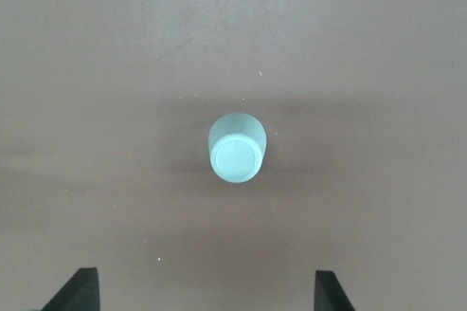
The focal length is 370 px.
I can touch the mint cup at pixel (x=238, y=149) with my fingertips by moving 1 inch right, 1 inch up and 9 inches forward.
